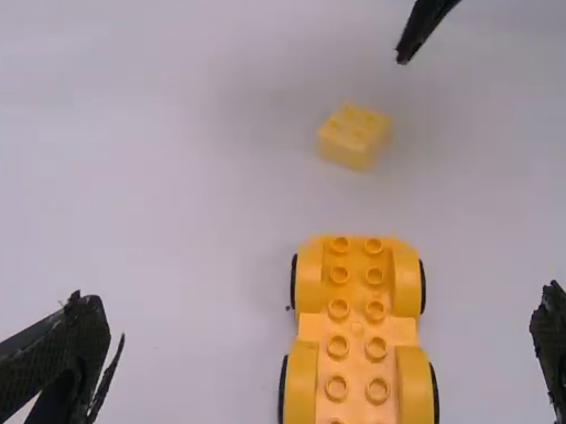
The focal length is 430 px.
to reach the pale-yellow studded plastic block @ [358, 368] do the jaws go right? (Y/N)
Y.
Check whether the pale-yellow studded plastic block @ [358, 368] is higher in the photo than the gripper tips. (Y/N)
N.
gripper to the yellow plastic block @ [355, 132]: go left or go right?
Confirmed: right.
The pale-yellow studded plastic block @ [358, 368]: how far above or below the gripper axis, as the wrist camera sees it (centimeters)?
Nudge it 7.6 cm down.
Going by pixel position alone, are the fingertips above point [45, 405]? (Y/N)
Y.
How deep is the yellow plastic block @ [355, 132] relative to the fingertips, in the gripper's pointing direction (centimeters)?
Something like 17.3 cm.
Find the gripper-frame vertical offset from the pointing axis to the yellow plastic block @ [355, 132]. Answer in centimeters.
You'd move 2.6 cm down.
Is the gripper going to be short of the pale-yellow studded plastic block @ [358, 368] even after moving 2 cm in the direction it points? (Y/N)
Y.
